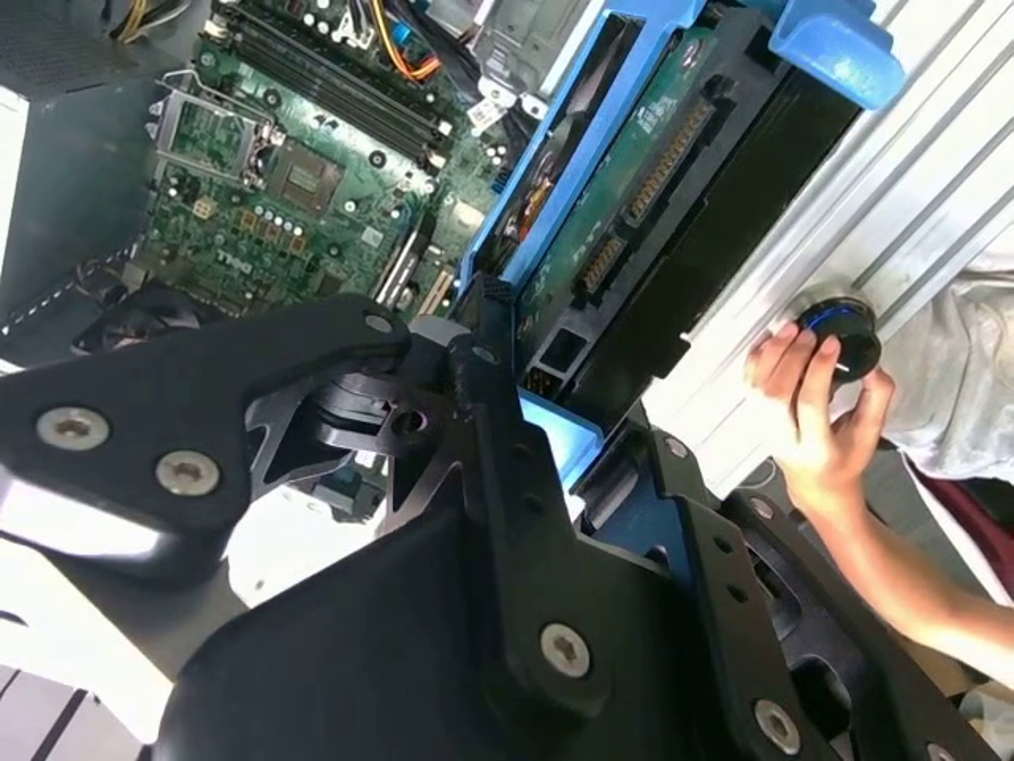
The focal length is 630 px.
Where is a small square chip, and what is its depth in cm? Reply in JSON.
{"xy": [304, 178], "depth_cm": 42.7}
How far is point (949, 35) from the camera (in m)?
0.390
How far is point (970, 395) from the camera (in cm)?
73.2
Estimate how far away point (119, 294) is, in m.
0.393
